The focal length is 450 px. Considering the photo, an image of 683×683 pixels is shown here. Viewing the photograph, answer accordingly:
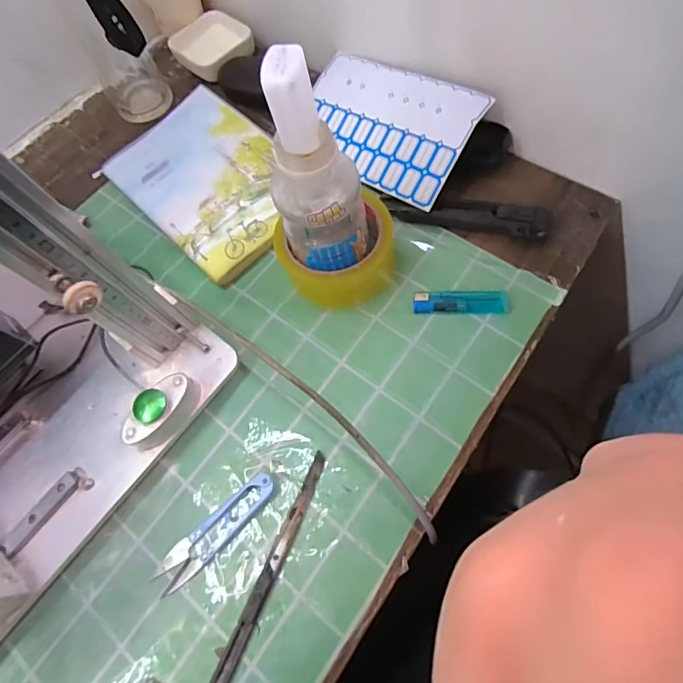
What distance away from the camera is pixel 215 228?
0.425 meters

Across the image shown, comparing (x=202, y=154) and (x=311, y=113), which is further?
(x=202, y=154)

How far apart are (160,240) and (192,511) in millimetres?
253

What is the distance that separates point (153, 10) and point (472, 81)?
389 mm

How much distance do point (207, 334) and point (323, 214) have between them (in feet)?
0.495

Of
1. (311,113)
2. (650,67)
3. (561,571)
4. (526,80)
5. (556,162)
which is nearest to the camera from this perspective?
(561,571)

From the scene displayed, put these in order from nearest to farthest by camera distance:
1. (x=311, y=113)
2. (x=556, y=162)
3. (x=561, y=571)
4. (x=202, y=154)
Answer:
(x=561, y=571) → (x=311, y=113) → (x=556, y=162) → (x=202, y=154)

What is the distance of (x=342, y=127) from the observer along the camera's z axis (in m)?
0.450

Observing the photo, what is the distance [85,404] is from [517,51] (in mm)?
452

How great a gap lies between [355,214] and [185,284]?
182mm

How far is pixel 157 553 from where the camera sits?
350 millimetres

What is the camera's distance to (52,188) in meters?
0.493

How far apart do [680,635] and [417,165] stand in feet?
1.218

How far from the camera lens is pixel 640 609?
0.124 m

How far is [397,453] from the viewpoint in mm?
346

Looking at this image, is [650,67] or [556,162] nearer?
[650,67]

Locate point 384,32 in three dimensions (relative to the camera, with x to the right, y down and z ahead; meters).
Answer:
(0.042, -0.303, 0.413)

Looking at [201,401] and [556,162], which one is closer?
[201,401]

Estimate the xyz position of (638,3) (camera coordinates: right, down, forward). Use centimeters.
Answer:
(19.1, -21.8, 26.1)

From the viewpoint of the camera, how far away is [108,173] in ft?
1.570

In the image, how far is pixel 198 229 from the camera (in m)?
0.429

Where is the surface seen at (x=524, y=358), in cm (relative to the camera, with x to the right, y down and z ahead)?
(14.7, 1.2, 35.8)

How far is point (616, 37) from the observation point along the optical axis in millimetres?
285
